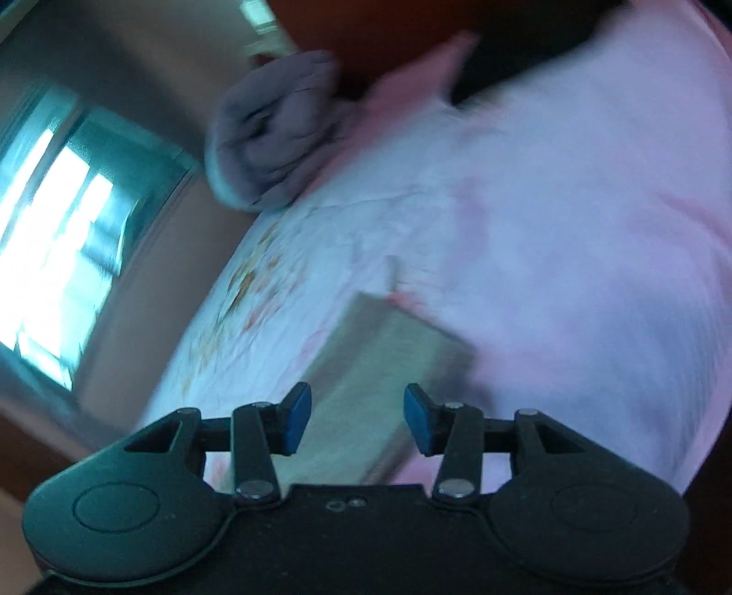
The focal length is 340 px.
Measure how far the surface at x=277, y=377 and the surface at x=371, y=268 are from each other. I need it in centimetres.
15
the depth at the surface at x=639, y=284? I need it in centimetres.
13
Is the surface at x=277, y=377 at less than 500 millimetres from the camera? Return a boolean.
true
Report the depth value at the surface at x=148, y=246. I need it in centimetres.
152
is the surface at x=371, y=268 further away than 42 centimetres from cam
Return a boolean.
false
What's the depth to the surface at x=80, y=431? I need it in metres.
1.36
